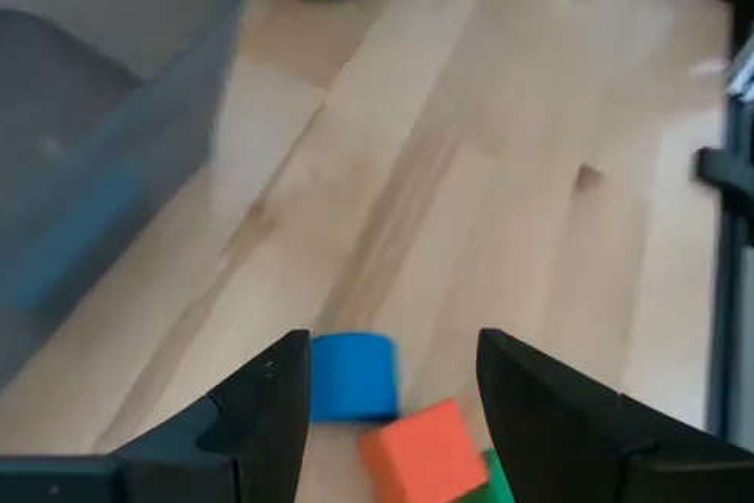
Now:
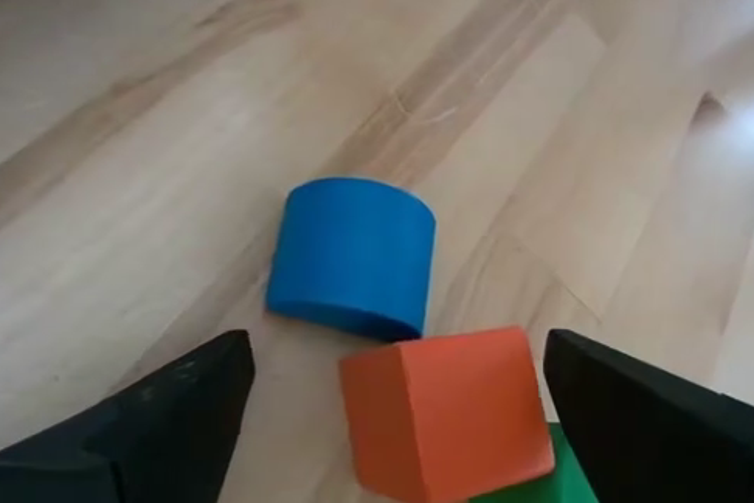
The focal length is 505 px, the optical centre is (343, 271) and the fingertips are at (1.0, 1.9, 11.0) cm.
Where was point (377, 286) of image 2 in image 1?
[365, 396]
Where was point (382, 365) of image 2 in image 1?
[376, 442]
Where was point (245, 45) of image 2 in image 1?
[252, 256]
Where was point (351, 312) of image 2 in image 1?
[354, 415]
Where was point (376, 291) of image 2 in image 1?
[365, 399]
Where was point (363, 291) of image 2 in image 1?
[358, 400]
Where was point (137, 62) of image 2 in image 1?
[192, 292]
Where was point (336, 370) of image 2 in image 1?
[355, 448]
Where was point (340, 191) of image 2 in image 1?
[327, 345]
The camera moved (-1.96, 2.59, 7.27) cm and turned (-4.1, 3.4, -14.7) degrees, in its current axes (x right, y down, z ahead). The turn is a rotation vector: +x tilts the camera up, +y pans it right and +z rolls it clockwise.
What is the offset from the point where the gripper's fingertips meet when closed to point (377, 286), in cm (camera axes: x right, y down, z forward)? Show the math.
In image 1: (365, 396)
Lens distortion: small
With the camera's turn undone = (365, 396) rotated by (4.1, -3.4, 14.7) degrees = (308, 356)
Disparity in y = 356 - 286 = 70 px
Pixels from centre = 356 - 271 = 85 px
Depth = (focal length * move down - pixels from centre * move ahead) / disparity = (505 * 2.59 - 85 * 7.27) / 70 = (1307.95 - 617.95) / 70 = 690 / 70 = 9.9 cm
Right of the camera = (x - centre x) * depth / focal length = (377 - 343) * 9.9 / 505 = 0.7 cm
Down from the camera = (y - centre y) * depth / focal length = (286 - 271) * 9.9 / 505 = 0.3 cm
From the fingertips = (right, down, depth) - fingertips = (0.7, 0.3, 9.9) - (1.0, 1.9, 11.0) = (-0.3, -1.6, -1.1) cm
Would closing now pinch that exact spot? no
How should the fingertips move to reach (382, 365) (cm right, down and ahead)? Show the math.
In image 1: (376, 442)
Lens distortion: small
With the camera's turn undone = (376, 442) rotated by (4.1, -3.4, 14.7) degrees = (307, 402)
Disparity in x = 307 - 382 = -75 px
Pixels from centre = 307 - 343 = -36 px
Depth = (focal length * move right - pixels from centre * move ahead) / disparity = (505 * (-1.96) - (-36) * 7.27) / (-75) = (-989.8 - (-261.72)) / (-75) = -728.08 / (-75) = 9.7 cm
Right of the camera = (x - centre x) * depth / focal length = (382 - 343) * 9.7 / 505 = 0.7 cm
Down from the camera = (y - centre y) * depth / focal length = (365 - 271) * 9.7 / 505 = 1.8 cm
From the fingertips = (right, down, depth) - fingertips = (0.7, 1.8, 9.7) - (1.0, 1.9, 11.0) = (-0.3, -0.1, -1.3) cm
Would closing now pinch that exact spot? yes
